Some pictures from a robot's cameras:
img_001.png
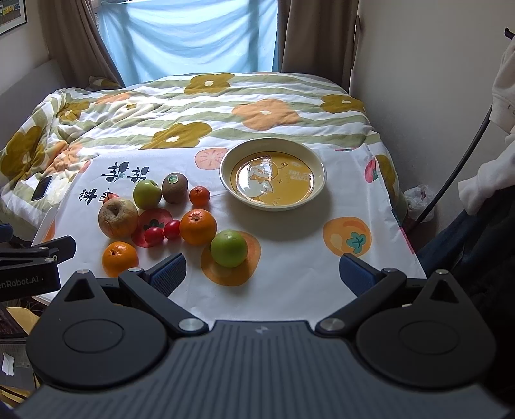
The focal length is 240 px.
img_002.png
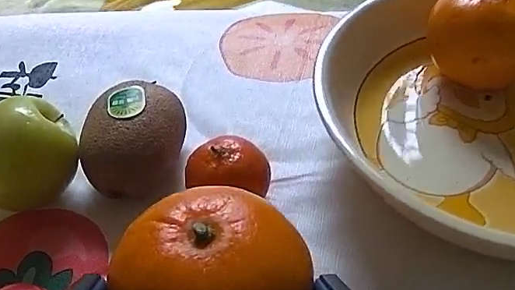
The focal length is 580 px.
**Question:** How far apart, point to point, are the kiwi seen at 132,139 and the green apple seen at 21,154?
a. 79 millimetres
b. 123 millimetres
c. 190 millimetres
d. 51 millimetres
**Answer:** d

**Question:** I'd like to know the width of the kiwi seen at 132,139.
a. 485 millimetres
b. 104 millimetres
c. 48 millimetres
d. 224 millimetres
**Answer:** c

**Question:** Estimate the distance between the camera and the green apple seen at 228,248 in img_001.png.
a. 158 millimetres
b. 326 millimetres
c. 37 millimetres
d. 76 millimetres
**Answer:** b

